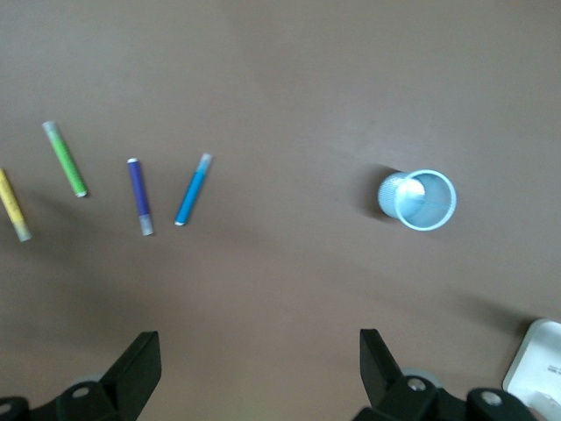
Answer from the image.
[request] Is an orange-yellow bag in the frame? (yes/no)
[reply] No.
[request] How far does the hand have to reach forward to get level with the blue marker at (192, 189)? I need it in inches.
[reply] 16.6 inches.
